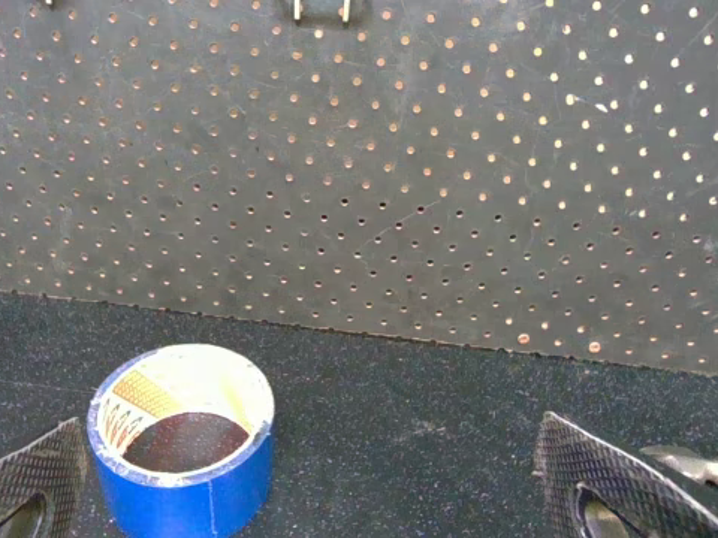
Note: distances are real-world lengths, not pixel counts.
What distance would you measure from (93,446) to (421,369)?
216 millimetres

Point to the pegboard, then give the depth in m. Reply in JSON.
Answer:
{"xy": [434, 180], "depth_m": 0.327}

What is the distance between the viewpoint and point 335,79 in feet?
0.995

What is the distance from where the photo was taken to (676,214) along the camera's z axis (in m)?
0.333

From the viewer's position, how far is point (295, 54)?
29.8 cm

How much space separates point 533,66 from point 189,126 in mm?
216

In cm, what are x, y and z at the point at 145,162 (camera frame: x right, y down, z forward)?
(-14.8, -7.4, 32.7)

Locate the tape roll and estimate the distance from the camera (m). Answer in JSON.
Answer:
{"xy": [183, 449], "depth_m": 0.268}

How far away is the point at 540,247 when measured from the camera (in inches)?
13.58

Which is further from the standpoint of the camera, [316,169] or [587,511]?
[316,169]

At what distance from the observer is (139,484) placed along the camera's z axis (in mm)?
199

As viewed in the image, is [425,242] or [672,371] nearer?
[425,242]

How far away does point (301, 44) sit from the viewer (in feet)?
0.969

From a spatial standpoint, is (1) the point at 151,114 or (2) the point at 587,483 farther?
(1) the point at 151,114

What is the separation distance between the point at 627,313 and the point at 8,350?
435mm

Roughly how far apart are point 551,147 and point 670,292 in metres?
0.137

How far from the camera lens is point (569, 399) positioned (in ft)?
1.125

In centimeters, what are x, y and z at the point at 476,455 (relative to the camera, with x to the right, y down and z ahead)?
(6.8, 10.9, 29.2)

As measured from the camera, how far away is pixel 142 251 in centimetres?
35.5
